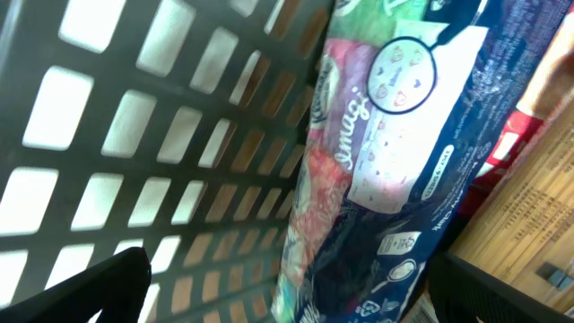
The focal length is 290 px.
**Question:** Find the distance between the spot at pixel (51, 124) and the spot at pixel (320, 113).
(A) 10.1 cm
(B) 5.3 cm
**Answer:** A

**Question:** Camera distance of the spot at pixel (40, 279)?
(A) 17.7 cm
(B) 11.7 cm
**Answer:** B

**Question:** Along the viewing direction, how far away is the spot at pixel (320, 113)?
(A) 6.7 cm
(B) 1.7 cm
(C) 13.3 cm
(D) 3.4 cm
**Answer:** C

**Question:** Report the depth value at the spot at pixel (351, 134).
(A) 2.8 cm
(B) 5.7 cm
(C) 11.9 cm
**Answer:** C

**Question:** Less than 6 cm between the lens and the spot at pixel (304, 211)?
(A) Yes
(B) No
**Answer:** B

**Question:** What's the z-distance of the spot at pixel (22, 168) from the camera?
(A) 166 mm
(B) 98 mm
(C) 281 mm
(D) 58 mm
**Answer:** B

